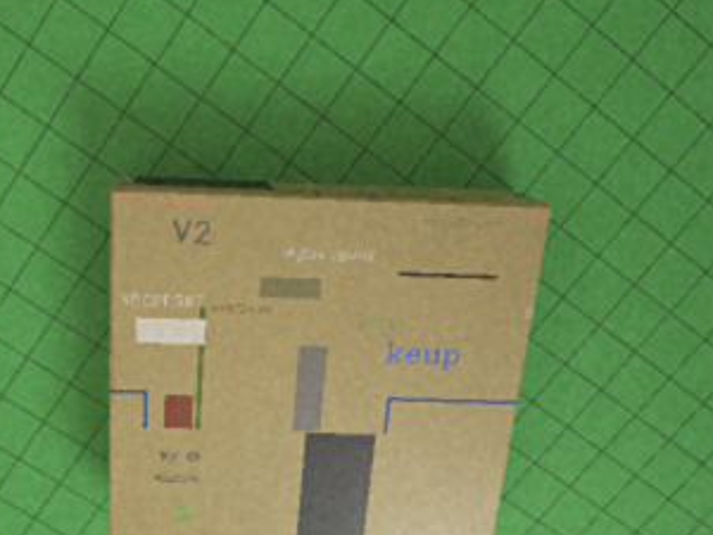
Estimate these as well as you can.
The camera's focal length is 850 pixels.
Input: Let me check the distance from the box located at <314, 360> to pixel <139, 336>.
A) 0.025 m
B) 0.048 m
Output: B
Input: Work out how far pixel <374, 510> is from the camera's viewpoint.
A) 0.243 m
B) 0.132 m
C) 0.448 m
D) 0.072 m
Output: A
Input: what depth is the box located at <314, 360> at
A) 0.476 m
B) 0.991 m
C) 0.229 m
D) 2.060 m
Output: C
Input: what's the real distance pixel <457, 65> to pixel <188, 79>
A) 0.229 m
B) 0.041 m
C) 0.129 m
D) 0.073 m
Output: D
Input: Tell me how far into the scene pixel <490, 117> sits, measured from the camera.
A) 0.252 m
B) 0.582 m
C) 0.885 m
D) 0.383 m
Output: A
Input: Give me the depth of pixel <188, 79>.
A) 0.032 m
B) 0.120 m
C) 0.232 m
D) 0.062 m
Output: C
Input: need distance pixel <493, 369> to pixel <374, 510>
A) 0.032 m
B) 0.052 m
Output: B
